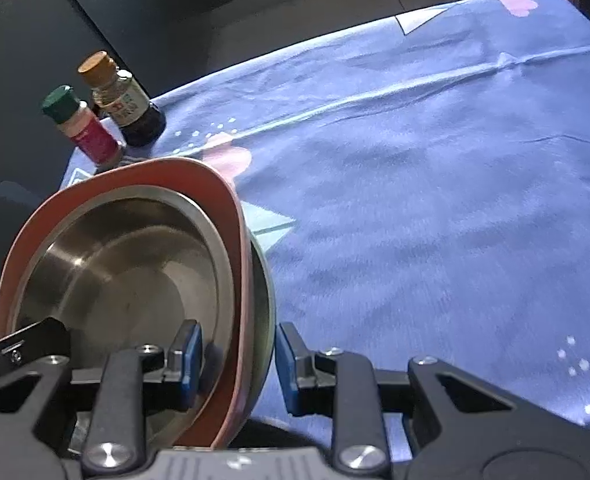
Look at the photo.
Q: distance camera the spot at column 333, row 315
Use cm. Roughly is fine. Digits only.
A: 25
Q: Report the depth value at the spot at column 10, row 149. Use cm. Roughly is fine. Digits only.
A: 52
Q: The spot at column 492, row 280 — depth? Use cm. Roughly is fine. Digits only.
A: 23
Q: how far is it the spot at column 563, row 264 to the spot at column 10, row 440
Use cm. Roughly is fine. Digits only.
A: 26
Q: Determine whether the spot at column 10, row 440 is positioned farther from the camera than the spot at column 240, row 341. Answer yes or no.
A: no
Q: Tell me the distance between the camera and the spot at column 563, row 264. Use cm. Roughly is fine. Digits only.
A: 22
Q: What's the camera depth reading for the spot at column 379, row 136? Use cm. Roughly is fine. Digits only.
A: 31
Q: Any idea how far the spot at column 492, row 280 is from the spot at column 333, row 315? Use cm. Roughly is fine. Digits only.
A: 10
